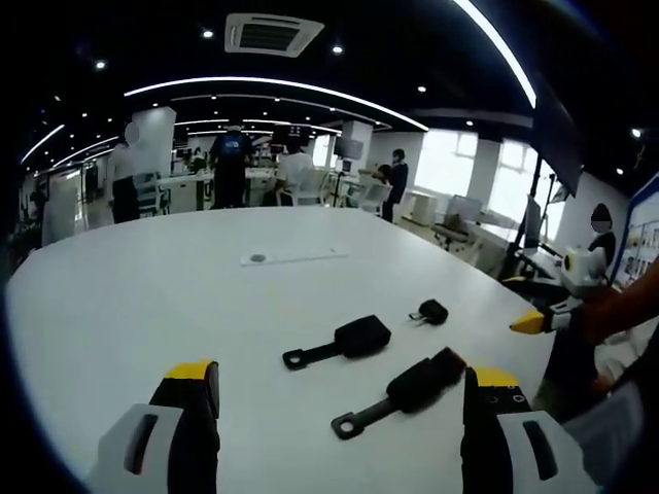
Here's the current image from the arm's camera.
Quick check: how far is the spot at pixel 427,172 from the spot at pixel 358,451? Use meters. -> 5.654
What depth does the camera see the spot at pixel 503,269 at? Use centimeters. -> 86.0
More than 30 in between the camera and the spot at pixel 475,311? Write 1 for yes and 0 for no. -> 0
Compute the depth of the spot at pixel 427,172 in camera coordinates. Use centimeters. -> 475.1
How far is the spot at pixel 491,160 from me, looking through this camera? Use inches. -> 128.8
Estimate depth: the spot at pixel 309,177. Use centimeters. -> 246.7
